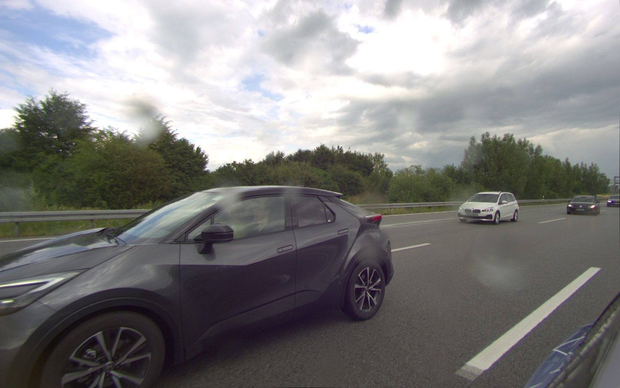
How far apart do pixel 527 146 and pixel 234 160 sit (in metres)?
42.8

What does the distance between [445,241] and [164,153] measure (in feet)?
83.9

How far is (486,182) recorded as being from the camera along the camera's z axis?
44.8 meters

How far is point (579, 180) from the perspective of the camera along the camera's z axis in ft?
260

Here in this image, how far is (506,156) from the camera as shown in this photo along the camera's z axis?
43988mm

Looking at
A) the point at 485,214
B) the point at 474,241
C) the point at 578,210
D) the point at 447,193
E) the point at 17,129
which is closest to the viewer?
the point at 474,241

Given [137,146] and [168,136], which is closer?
[137,146]

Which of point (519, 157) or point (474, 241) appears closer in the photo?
point (474, 241)

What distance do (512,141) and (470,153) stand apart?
18.1 feet

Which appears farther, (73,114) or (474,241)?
(73,114)

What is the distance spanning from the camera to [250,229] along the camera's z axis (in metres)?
4.50

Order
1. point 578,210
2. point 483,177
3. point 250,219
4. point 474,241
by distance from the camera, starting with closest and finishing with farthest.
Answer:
point 250,219
point 474,241
point 578,210
point 483,177

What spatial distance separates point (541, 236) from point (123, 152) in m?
25.1

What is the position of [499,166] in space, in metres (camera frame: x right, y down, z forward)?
(26.06, -3.07, 43.25)

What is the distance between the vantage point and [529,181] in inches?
2123

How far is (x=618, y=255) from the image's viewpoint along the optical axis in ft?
25.1

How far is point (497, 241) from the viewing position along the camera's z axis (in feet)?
31.8

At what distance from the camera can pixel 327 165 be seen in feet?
211

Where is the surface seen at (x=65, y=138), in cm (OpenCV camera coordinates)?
(-2044, -419, 2722)

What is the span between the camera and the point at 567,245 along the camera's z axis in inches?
356

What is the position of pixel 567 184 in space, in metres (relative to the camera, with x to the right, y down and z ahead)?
(53.90, -1.17, 65.92)

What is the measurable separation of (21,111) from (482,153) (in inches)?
2074

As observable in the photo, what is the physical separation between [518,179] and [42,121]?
189ft
